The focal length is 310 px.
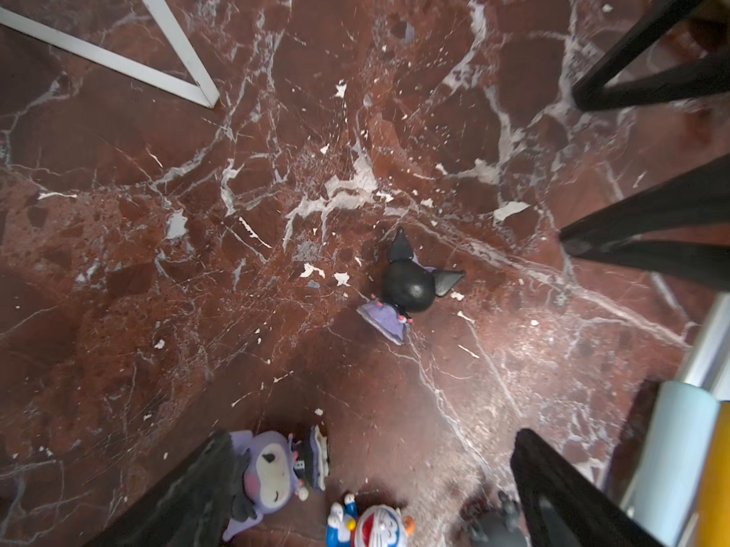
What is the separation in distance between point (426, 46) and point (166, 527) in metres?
0.308

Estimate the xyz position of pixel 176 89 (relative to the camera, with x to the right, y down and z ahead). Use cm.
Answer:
(-14.8, -13.5, 24.5)

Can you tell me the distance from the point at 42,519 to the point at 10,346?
0.103 m

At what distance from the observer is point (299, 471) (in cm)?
17.4

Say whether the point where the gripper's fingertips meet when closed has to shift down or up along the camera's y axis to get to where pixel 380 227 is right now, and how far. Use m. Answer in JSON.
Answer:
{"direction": "up", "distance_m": 0.082}

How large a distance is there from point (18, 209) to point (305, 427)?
0.832 feet

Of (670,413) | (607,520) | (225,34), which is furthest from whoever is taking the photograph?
(225,34)

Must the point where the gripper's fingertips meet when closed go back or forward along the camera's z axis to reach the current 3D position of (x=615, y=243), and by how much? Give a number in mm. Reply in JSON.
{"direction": "forward", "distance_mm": 20}

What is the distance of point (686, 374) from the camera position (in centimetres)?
20.2

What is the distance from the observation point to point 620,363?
204 millimetres

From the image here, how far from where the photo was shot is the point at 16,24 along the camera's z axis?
256 millimetres

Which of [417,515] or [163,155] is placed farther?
[163,155]

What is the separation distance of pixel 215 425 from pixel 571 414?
233mm

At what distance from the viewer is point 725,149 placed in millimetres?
234

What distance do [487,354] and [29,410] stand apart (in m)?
0.299

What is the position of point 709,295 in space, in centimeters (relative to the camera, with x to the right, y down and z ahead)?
(24.7, 1.4, 21.2)

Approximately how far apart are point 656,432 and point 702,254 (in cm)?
13.7

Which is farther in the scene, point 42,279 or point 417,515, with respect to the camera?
point 42,279

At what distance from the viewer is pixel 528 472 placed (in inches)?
3.28

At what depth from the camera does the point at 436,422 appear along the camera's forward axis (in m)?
0.199

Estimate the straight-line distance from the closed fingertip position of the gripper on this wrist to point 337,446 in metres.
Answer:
0.118

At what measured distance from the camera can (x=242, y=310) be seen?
214 millimetres

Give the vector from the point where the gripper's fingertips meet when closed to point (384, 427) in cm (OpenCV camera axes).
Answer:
(1.1, 4.3, 10.5)

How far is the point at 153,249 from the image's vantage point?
22.3 centimetres

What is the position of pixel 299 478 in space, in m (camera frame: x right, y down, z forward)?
(-0.036, 0.107, 0.174)

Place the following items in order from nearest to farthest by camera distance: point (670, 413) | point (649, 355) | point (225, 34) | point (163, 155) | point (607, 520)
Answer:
point (607, 520), point (670, 413), point (649, 355), point (163, 155), point (225, 34)
